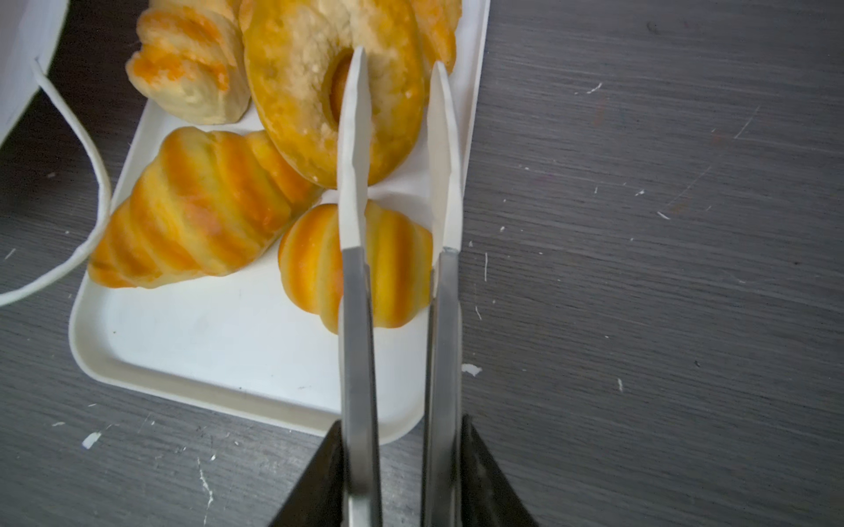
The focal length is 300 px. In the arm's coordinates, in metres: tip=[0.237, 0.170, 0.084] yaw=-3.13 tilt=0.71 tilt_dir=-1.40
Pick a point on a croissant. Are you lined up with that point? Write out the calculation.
Croissant: pixel (205, 205)
Spot straight below the gripper: (416, 395)
Error right in the image: about -0.102 m
Error up in the image: about 0.090 m
Image right, in the arm's axes = (cos(yaw), sin(yaw)) = (cos(-3.13), sin(-3.13)) = (-1.000, -0.012)
Image up, in the arm's axes = (-sin(yaw), cos(yaw)) = (0.012, -1.000)
Move = error right * image right + error up * image up = -0.102 * (-1.000, -0.012) + 0.090 * (0.012, -1.000) = (0.103, -0.089) m
New position = tip + move = (0.237, 0.170) + (0.103, -0.089) = (0.340, 0.081) m
Distance to move = sqrt(0.103^2 + (-0.089)^2) = 0.136 m
Lined up (within 0.02 m)? 0.136 >= 0.02, so no
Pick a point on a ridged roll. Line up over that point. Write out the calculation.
Ridged roll: pixel (397, 265)
Spot straight below the gripper: (416, 395)
Error right in the image: about -0.005 m
Error up in the image: about 0.060 m
Image right, in the arm's axes = (cos(yaw), sin(yaw)) = (cos(-3.13), sin(-3.13)) = (-1.000, -0.012)
Image up, in the arm's axes = (-sin(yaw), cos(yaw)) = (0.012, -1.000)
Move = error right * image right + error up * image up = -0.005 * (-1.000, -0.012) + 0.060 * (0.012, -1.000) = (0.006, -0.060) m
New position = tip + move = (0.237, 0.170) + (0.006, -0.060) = (0.243, 0.110) m
Distance to move = sqrt(0.006^2 + (-0.060)^2) = 0.060 m
Lined up before the move (within 0.02 m)? 0.060 >= 0.02, so no
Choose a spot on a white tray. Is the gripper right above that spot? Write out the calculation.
White tray: pixel (205, 337)
Spot straight below the gripper: (416, 395)
Error right in the image: about -0.129 m
Error up in the image: about 0.029 m
Image right, in the arm's axes = (cos(yaw), sin(yaw)) = (cos(-3.13), sin(-3.13)) = (-1.000, -0.012)
Image up, in the arm's axes = (-sin(yaw), cos(yaw)) = (0.012, -1.000)
Move = error right * image right + error up * image up = -0.129 * (-1.000, -0.012) + 0.029 * (0.012, -1.000) = (0.129, -0.027) m
New position = tip + move = (0.237, 0.170) + (0.129, -0.027) = (0.366, 0.143) m
Distance to move = sqrt(0.129^2 + (-0.027)^2) = 0.132 m
Lined up (within 0.02 m)? 0.132 >= 0.02, so no
